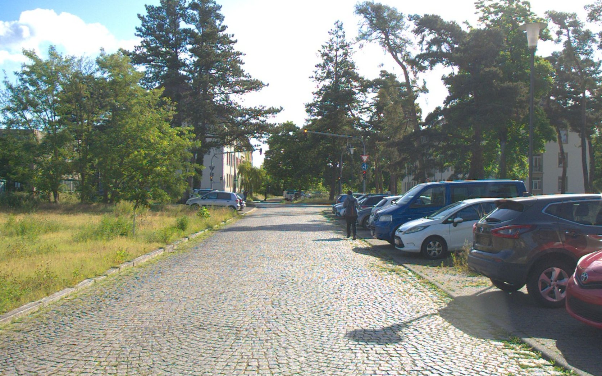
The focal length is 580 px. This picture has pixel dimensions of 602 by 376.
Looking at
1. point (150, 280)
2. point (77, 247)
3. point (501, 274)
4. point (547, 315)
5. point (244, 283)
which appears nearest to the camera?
point (547, 315)

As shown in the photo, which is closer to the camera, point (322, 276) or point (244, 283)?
point (244, 283)

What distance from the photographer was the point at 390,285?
393 inches

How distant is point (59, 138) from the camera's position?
116ft

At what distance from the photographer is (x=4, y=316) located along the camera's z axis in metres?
7.12

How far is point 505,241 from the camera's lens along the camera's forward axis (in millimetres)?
8608

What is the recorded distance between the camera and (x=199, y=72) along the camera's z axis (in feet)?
199

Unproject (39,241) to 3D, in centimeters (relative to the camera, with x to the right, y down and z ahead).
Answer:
(-684, 134, 1527)

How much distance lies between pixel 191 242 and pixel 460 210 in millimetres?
8802

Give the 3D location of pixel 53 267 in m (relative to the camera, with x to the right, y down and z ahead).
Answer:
(-4.45, 1.36, 10.50)

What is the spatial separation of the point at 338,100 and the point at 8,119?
4913cm

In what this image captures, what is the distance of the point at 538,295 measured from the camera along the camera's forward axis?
27.2 ft

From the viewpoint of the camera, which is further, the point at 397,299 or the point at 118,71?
the point at 118,71

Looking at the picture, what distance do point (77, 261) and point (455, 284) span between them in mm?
7130

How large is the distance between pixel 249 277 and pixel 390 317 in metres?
3.80

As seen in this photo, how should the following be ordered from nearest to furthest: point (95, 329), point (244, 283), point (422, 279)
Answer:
point (95, 329) < point (244, 283) < point (422, 279)

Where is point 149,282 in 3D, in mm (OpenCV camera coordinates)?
(-2616, 1564, 10076)

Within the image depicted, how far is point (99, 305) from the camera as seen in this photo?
8143 mm

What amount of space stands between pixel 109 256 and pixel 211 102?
47.6 metres

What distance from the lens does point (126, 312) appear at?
24.4 feet

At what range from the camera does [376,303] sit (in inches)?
321

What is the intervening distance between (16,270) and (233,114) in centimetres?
4947

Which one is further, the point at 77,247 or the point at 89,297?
the point at 77,247
